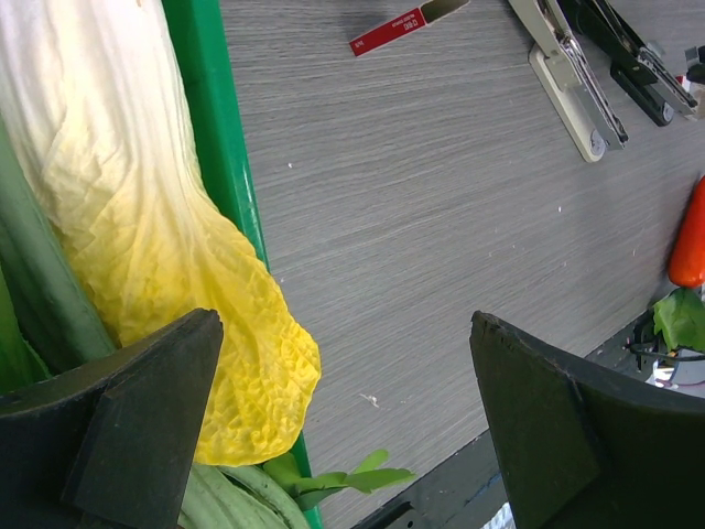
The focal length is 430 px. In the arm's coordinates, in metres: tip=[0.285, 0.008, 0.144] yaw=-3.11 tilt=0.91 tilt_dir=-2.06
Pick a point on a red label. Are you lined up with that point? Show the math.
Red label: at (412, 21)
Going straight down, the gripper lands at: (289, 298)
Gap right in the picture: about 0.088 m
Gap up in the picture: about 0.142 m
Picture right, in the arm's axes = (cos(yaw), sin(yaw)) = (cos(-3.11), sin(-3.11)) = (-1.000, -0.032)
Picture up, in the arm's axes = (-sin(yaw), cos(yaw)) = (0.032, -1.000)
Move = gap right * picture right + gap up * picture up = 0.088 * (-1.000, -0.032) + 0.142 * (0.032, -1.000) = (-0.083, -0.145) m
Target = tip + move = (0.285, 0.008) + (-0.083, -0.145) = (0.202, -0.137) m
Length of the move = sqrt((-0.083)^2 + (-0.145)^2) = 0.167 m
Lined up (within 0.02 m)? 0.167 >= 0.02, so no
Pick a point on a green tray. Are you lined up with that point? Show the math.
Green tray: at (194, 21)
Going straight down, the gripper lands at: (289, 298)
Gap right in the picture: about -0.030 m
Gap up in the picture: about 0.115 m
Picture right, in the arm's axes = (cos(yaw), sin(yaw)) = (cos(-3.11), sin(-3.11)) = (-1.000, -0.032)
Picture up, in the arm's axes = (-sin(yaw), cos(yaw)) = (0.032, -1.000)
Move = gap right * picture right + gap up * picture up = -0.030 * (-1.000, -0.032) + 0.115 * (0.032, -1.000) = (0.034, -0.114) m
Target = tip + move = (0.285, 0.008) + (0.034, -0.114) = (0.319, -0.106) m
Length of the move = sqrt(0.034^2 + (-0.114)^2) = 0.119 m
Lined up (within 0.02 m)? 0.119 >= 0.02, so no
